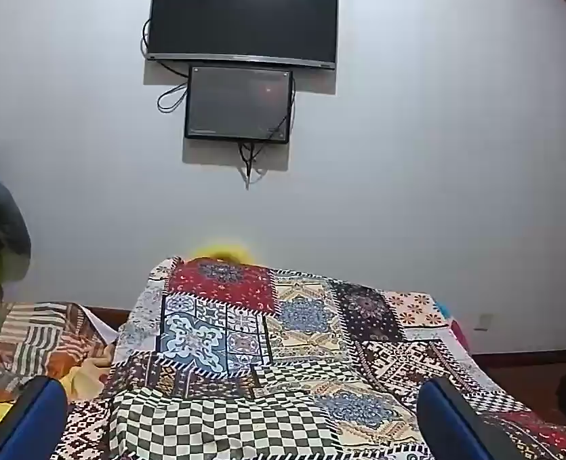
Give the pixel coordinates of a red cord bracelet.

I'd need a view that shows the red cord bracelet, and this one doesn't.

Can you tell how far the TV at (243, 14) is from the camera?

1.46 m

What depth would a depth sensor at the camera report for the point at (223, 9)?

1.46 m

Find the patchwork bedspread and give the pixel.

(306, 388)

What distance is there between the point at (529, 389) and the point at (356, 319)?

1.45 m

